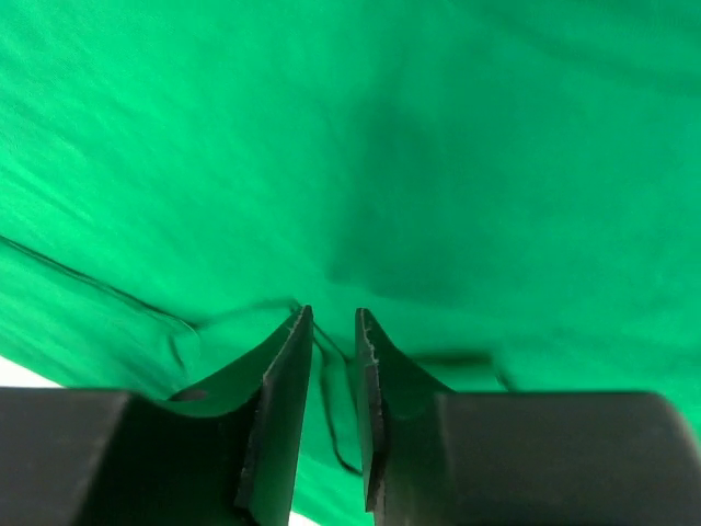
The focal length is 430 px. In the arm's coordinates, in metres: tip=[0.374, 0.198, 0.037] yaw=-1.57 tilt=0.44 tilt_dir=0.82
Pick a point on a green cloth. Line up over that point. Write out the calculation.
Green cloth: pixel (473, 170)
Spot straight below the gripper: (353, 282)
Gap right in the picture ≈ 0.038 m
Gap up in the picture ≈ 0.051 m
Picture right, in the arm's axes = (cos(yaw), sin(yaw)) = (cos(-1.57), sin(-1.57)) = (0.001, -1.000)
Picture up, in the arm's axes = (-sin(yaw), cos(yaw)) = (1.000, 0.001)
Move = gap right × picture right + gap up × picture up = 0.038 × (0.001, -1.000) + 0.051 × (1.000, 0.001) = (0.051, -0.038) m
Goal = tip + move = (0.374, 0.198) + (0.051, -0.038) = (0.425, 0.160) m
Distance to move = √(0.051² + (-0.038)²) = 0.064 m
Lined up to begin with (within 0.02 m)? 0.064 ≥ 0.02, so no
